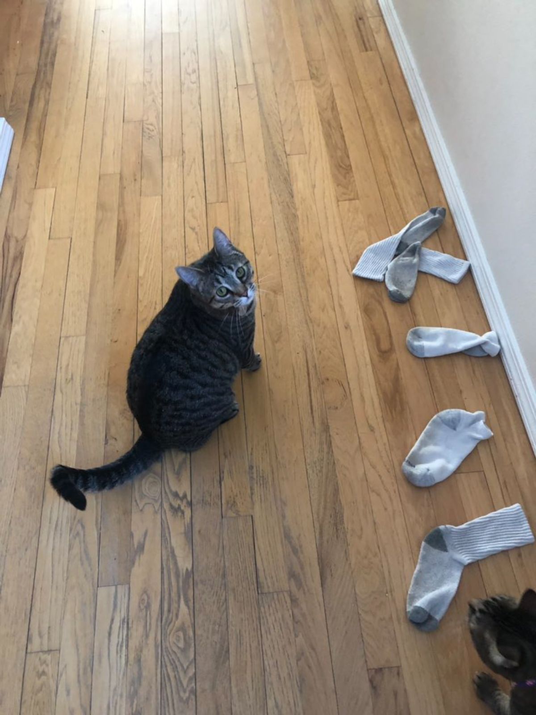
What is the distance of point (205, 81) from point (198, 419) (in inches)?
66.1

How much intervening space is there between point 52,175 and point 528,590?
2.14 meters

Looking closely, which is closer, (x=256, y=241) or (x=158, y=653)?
(x=158, y=653)

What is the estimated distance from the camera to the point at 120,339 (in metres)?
1.76

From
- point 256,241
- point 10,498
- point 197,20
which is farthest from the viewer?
point 197,20

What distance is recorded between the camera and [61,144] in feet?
7.23

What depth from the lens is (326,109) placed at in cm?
221

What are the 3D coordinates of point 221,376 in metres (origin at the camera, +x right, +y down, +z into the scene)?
(-0.13, 0.05, 1.44)

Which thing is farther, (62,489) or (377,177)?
(377,177)

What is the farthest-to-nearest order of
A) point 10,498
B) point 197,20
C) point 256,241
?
point 197,20 > point 256,241 > point 10,498

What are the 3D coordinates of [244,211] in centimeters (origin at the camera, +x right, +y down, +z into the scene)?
(-9, -56, 199)

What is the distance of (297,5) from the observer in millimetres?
2518

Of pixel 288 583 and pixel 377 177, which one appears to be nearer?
pixel 288 583

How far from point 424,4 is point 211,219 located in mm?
1183

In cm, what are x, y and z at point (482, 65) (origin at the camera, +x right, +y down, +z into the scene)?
(68, -93, 167)

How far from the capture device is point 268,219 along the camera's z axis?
77.6 inches

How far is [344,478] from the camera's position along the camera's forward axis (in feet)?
4.99

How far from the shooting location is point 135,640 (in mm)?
1349

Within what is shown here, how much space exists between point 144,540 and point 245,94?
1853 mm

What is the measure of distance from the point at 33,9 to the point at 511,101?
7.78 feet

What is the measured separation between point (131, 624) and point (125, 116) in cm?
196

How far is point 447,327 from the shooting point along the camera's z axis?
174 centimetres

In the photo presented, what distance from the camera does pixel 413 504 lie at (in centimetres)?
148
